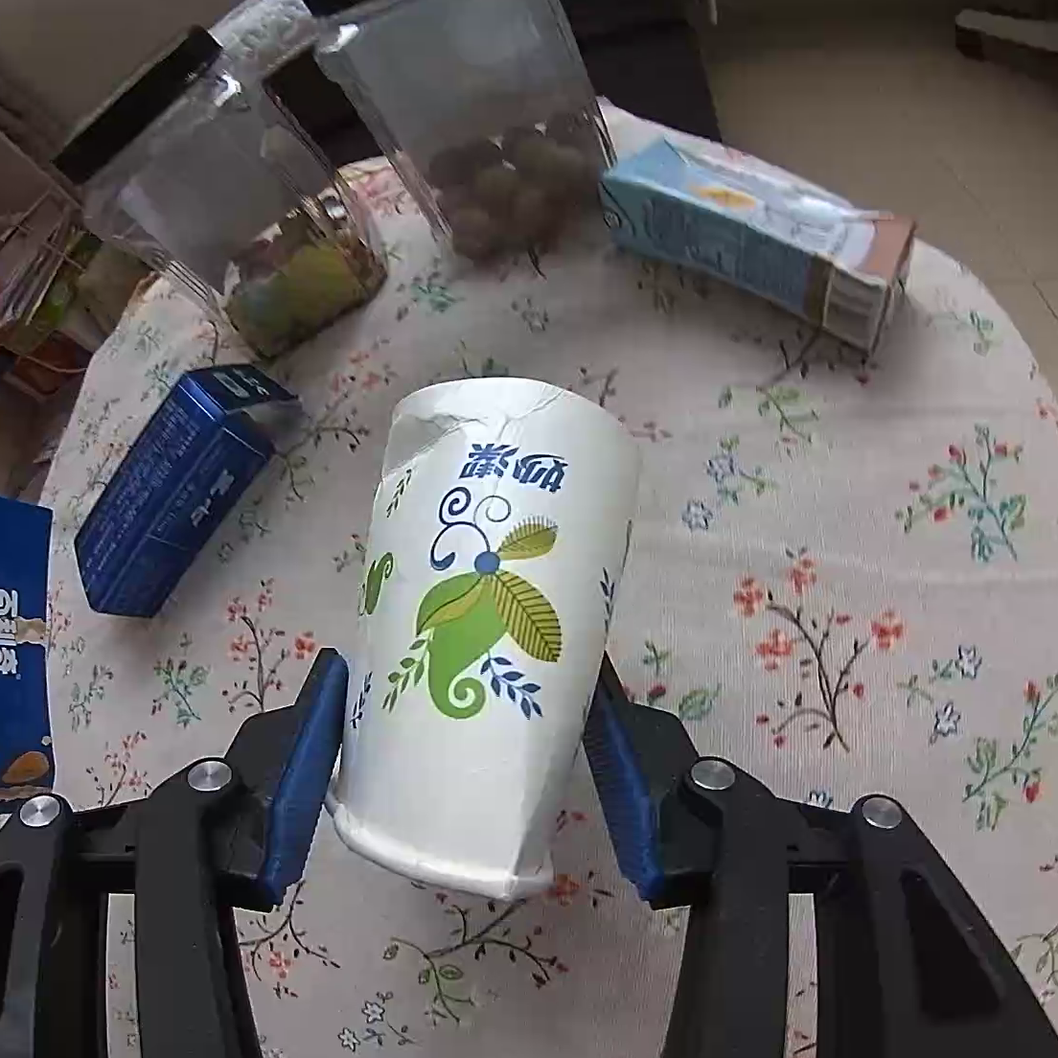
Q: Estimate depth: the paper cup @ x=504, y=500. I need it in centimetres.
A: ~8.8 centimetres
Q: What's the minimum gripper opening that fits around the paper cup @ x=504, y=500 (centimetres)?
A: ~4.0 centimetres
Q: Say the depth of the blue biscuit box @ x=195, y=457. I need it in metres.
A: ~0.233 metres
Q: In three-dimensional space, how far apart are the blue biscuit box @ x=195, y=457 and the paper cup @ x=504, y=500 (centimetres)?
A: ~19.0 centimetres
